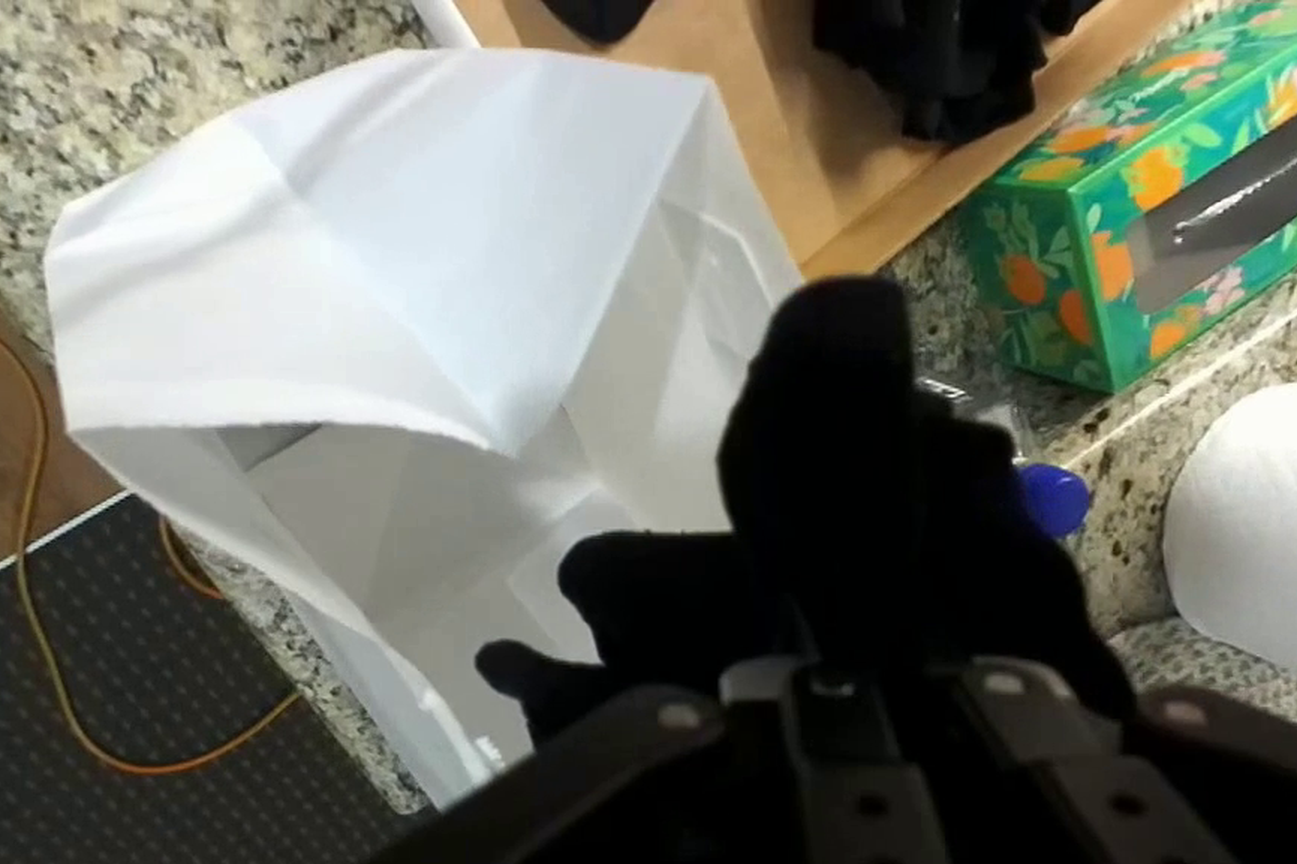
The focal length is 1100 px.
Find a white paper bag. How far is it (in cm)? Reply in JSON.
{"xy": [414, 301], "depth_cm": 22.8}
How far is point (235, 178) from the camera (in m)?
0.34
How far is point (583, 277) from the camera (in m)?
0.19
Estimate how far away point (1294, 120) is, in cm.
57.5
